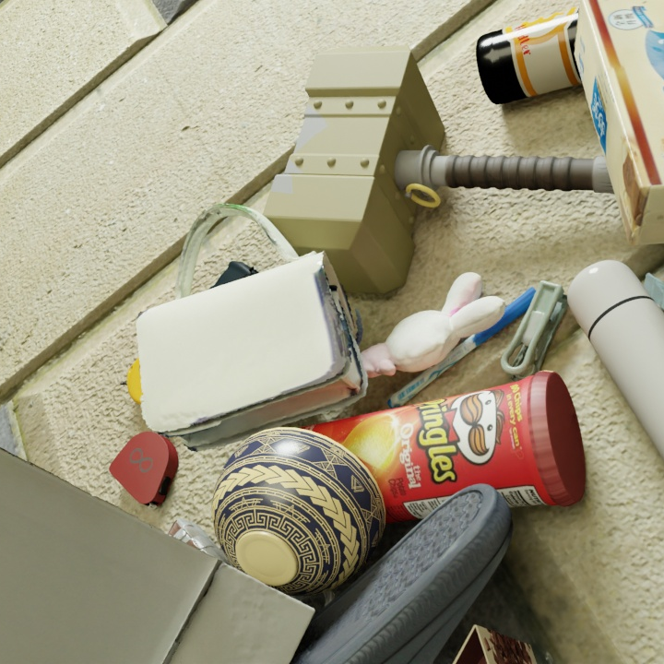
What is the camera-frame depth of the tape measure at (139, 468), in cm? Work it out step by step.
Edge pixels: (170, 441), (128, 493)
True size parallel to the image plane: about 5.7 cm
Size in the image = sqrt((170 - 128)^2 + (493 - 441)^2) = 67 px
Focal length: about 850 px
Distance from the camera = focal length * true size / size in the image = 850 * 5.7 / 67 = 72.3 cm
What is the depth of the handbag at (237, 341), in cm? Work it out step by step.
Edge pixels: (222, 204), (222, 445)
True size parallel to the image plane: about 17.6 cm
Size in the image = 445 - 204 = 241 px
Distance from the camera = focal length * true size / size in the image = 850 * 17.6 / 241 = 62.1 cm
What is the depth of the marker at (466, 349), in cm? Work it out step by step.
Edge pixels: (390, 407), (534, 295)
True size parallel to the image plane: about 13.9 cm
Size in the image = sqrt((534 - 390)^2 + (407 - 295)^2) = 182 px
Distance from the camera = focal length * true size / size in the image = 850 * 13.9 / 182 = 64.9 cm
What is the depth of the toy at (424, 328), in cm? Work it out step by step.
Edge pixels: (365, 373), (482, 282)
True size parallel to the image plane: about 11.0 cm
Size in the image = sqrt((482 - 365)^2 + (373 - 282)^2) = 148 px
Distance from the camera = focal length * true size / size in the image = 850 * 11.0 / 148 = 63.2 cm
